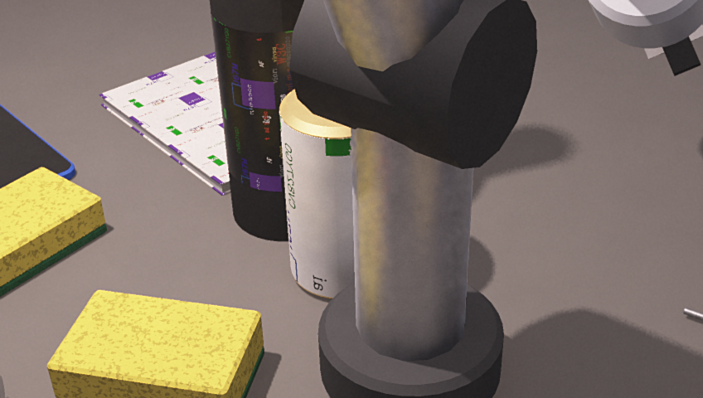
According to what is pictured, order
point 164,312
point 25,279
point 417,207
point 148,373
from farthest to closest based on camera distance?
1. point 25,279
2. point 164,312
3. point 148,373
4. point 417,207

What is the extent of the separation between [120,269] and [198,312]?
0.349 feet

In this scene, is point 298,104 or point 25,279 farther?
point 25,279

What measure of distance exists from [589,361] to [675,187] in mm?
193

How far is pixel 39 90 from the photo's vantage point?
84.1 cm

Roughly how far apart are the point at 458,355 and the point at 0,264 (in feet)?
0.941

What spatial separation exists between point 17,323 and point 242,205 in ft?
0.515

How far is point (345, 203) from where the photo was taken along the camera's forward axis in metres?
0.568

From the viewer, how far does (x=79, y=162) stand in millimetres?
748

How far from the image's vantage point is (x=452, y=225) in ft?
1.566

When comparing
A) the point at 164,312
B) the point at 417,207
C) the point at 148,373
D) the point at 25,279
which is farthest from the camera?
the point at 25,279

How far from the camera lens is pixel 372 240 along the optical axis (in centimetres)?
48.6

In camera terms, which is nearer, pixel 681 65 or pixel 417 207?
pixel 417 207

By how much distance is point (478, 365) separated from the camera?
51.7cm

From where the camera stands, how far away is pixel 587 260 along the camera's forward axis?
64.0 centimetres

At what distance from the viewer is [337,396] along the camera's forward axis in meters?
0.533

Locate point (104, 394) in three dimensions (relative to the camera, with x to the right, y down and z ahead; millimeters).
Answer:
(-130, 102, 530)

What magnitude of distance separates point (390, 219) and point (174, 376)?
0.473 ft

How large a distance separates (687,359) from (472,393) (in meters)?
0.135

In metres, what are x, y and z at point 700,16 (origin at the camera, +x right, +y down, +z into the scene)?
(0.212, -0.110, 0.612)

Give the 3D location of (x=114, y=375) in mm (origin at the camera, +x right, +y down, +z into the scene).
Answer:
(-122, 91, 521)

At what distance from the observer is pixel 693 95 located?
810mm

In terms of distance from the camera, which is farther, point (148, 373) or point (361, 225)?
point (148, 373)
